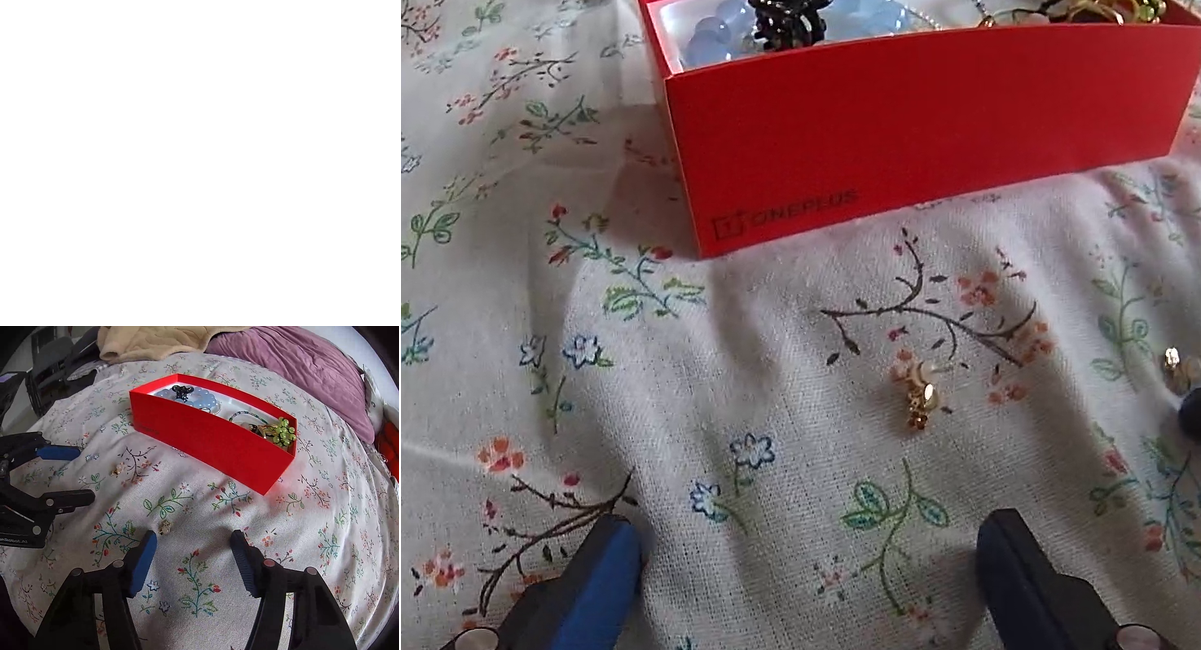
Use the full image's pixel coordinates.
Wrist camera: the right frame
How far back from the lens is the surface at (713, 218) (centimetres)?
About 15.8 centimetres.
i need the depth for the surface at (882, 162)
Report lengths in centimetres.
About 16.2 centimetres.
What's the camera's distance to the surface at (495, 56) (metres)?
About 0.243 metres.
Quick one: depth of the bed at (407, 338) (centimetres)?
About 14.7 centimetres.
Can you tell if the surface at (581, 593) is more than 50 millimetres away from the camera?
Yes.
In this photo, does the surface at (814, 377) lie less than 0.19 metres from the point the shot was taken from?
Yes.
